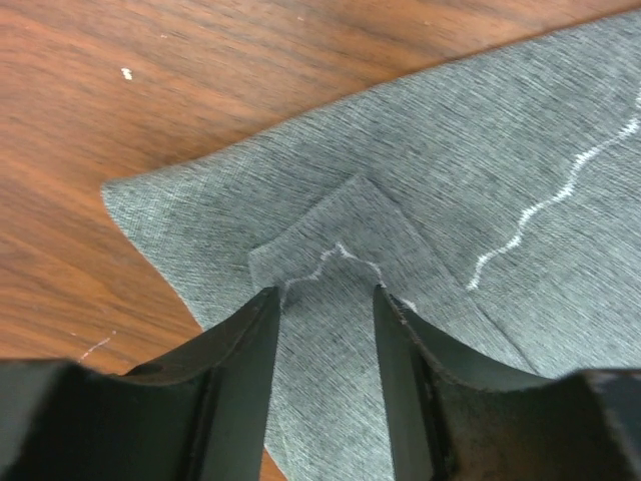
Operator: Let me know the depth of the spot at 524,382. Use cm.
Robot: 6.4 centimeters or so.
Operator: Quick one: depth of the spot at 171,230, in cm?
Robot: The spot at 171,230 sits about 13.4 centimeters away.
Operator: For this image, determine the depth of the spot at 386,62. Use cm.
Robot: Roughly 12.2 centimeters.
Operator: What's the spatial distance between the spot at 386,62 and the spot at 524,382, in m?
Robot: The distance is about 0.100 meters.
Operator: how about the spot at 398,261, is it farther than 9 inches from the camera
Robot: Nope
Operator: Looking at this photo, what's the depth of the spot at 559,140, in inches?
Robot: Close to 4.7 inches.
